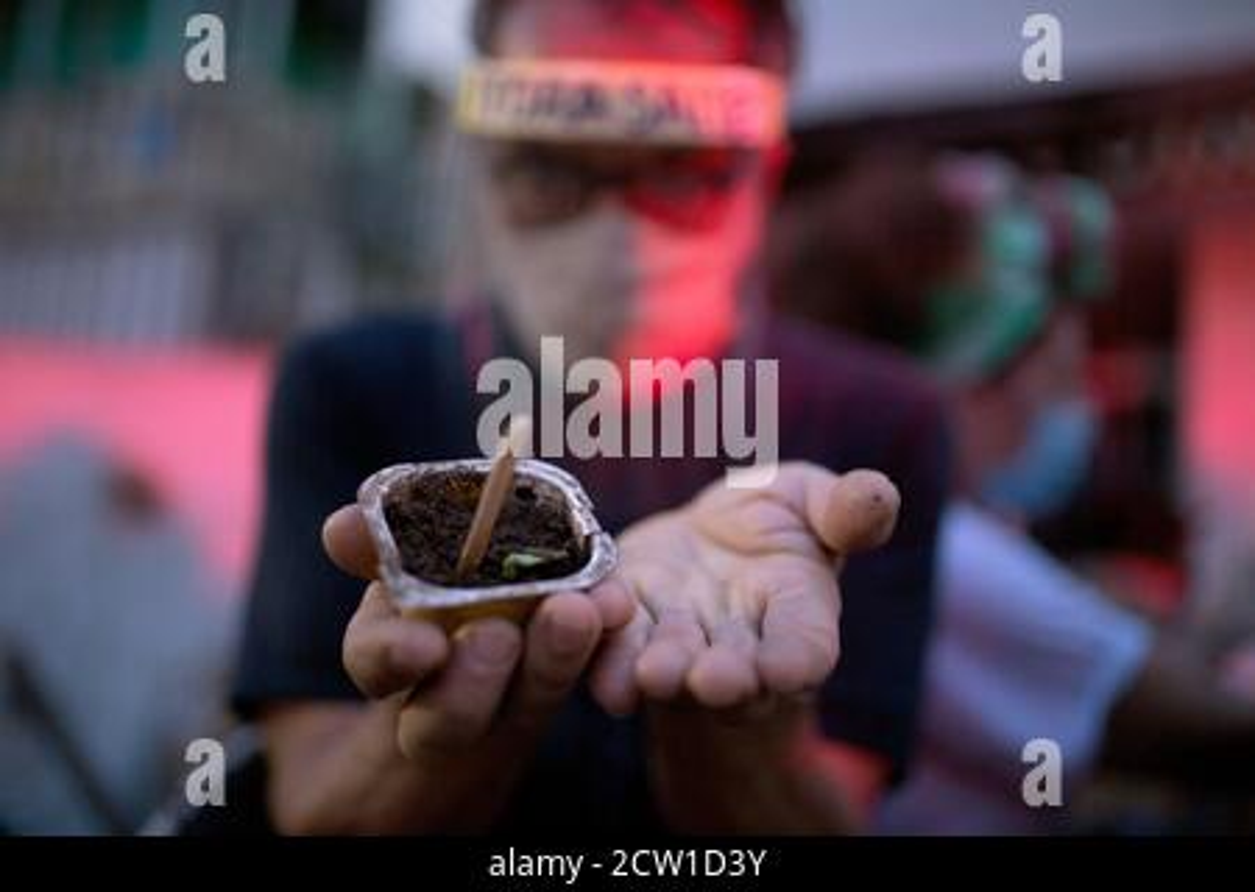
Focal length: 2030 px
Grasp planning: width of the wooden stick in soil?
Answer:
9 millimetres
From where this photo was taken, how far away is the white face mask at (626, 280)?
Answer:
1037 millimetres
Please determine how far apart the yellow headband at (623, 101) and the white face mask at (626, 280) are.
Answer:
90 millimetres
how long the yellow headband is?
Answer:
161 millimetres
